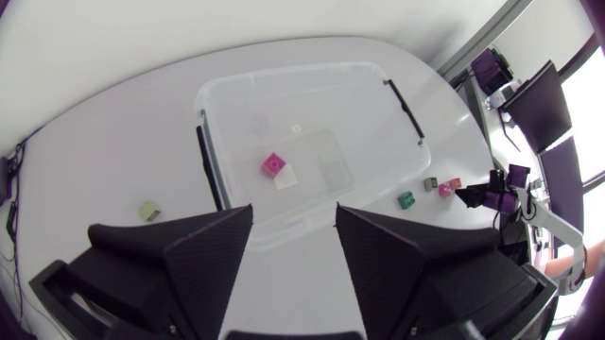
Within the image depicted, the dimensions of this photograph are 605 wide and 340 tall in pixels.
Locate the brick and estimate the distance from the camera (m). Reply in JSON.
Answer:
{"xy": [274, 164], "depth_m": 0.373}

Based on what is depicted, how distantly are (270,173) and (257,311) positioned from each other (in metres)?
0.248

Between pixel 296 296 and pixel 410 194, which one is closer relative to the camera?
pixel 296 296

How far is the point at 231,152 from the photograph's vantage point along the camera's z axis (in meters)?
0.382

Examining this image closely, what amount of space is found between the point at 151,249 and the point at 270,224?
33.1 centimetres

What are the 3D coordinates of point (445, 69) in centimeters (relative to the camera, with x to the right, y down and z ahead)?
(66.1, -36.9, 70.7)

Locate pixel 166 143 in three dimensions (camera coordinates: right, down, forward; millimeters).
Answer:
(-242, -21, 359)

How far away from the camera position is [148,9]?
27.2 cm

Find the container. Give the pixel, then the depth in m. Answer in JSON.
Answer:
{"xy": [236, 90], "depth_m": 0.250}

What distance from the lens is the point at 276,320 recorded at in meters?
0.288

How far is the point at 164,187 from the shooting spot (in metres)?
0.329

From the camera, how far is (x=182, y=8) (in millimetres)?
318

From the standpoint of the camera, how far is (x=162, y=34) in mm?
345

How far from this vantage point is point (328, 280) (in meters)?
0.337

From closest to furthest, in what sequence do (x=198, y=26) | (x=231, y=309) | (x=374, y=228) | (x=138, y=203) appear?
(x=374, y=228), (x=231, y=309), (x=138, y=203), (x=198, y=26)

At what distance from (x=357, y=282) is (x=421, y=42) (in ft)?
3.829

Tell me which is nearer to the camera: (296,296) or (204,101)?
(204,101)

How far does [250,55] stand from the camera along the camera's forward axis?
1.591 ft

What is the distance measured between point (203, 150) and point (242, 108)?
9.5 centimetres
